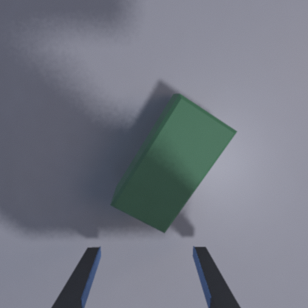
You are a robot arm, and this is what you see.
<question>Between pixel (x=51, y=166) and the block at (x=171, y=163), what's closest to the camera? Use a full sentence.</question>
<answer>Between the block at (x=171, y=163) and pixel (x=51, y=166), the nearer to the camera turns out to be the block at (x=171, y=163).</answer>
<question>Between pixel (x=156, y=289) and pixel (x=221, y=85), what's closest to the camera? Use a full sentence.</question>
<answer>Between pixel (x=221, y=85) and pixel (x=156, y=289), the nearer to the camera turns out to be pixel (x=221, y=85).</answer>
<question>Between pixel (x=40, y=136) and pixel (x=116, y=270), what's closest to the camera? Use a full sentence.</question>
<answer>Between pixel (x=116, y=270) and pixel (x=40, y=136), the nearer to the camera turns out to be pixel (x=40, y=136).</answer>
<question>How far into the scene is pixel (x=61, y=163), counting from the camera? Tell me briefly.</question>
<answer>Pixel (x=61, y=163) appears at a camera distance of 0.109 m.</answer>
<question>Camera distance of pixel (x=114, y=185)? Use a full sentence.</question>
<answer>Judging by eye, pixel (x=114, y=185) is 0.114 m from the camera.</answer>
